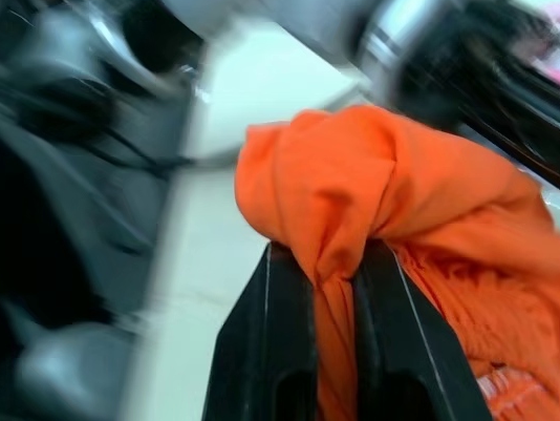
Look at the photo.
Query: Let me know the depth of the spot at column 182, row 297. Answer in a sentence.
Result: The spot at column 182, row 297 appears at a camera distance of 27.8 centimetres.
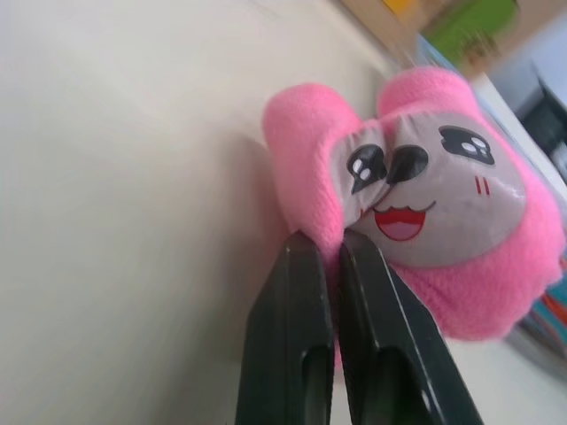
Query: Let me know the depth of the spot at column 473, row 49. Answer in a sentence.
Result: The spot at column 473, row 49 appears at a camera distance of 33.4 centimetres.
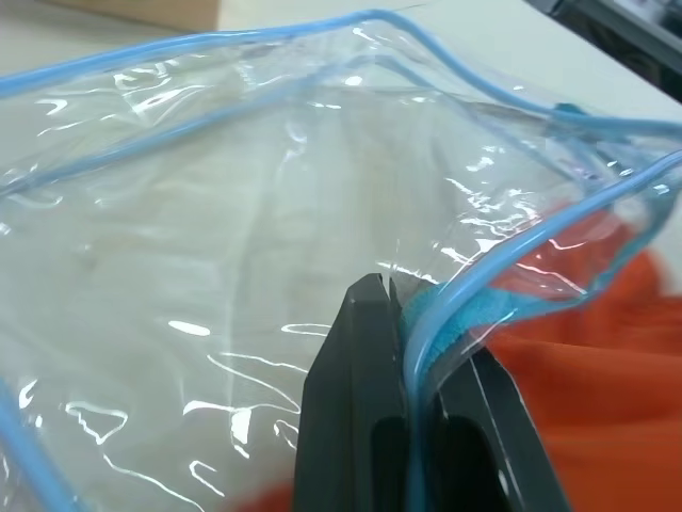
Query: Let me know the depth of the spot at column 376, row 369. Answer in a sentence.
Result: The spot at column 376, row 369 appears at a camera distance of 6.1 centimetres.
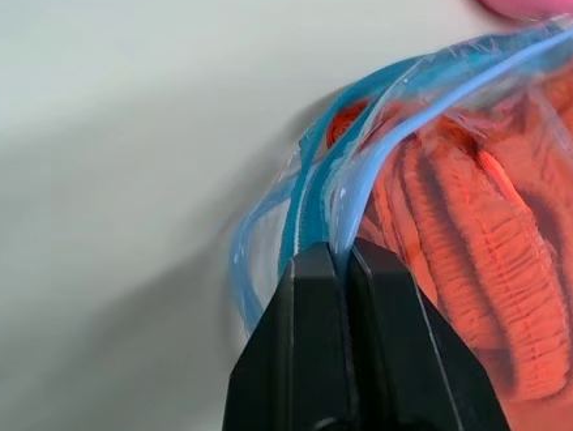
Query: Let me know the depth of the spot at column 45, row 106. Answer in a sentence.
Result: The spot at column 45, row 106 appears at a camera distance of 14.3 centimetres.
